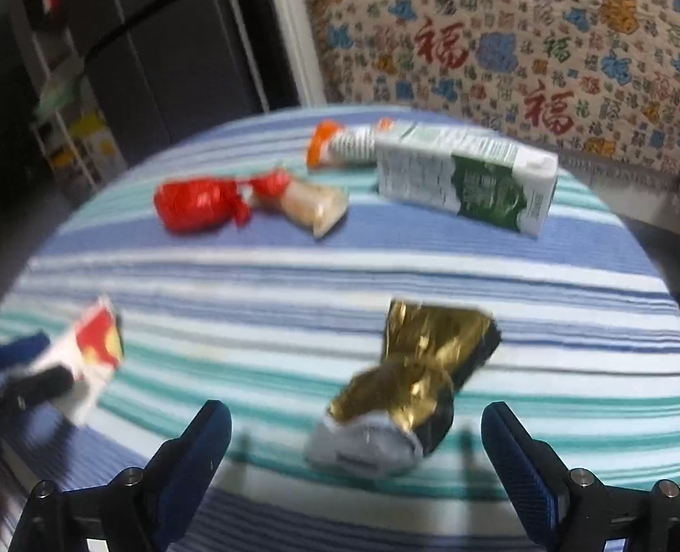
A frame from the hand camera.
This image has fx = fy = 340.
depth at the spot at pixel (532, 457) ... 0.068 m
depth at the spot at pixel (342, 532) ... 0.104 m
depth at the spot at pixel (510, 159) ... 0.180 m
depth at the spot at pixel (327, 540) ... 0.103 m
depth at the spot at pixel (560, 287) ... 0.166 m
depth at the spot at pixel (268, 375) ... 0.161 m
